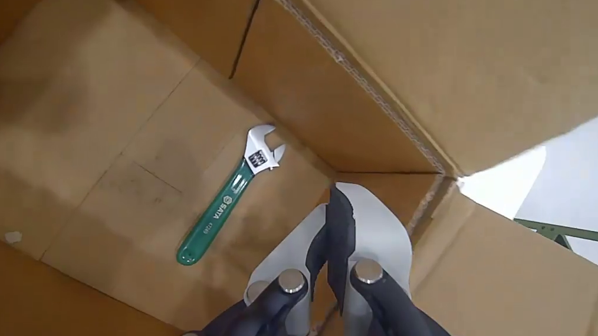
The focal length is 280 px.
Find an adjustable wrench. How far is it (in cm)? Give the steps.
Position in the image: (229, 198)
Endpoints: (194, 264), (266, 143)
Span in the image = √((266 − 194)² + (264 − 143)²) = 141 px
Real span ≈ 13.4 cm
Distance = focal length × real span / span in the image = 280 × 13.4 / 141 = 26.6 cm
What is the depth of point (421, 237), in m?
0.165
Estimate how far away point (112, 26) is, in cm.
22.5
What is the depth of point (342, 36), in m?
0.133
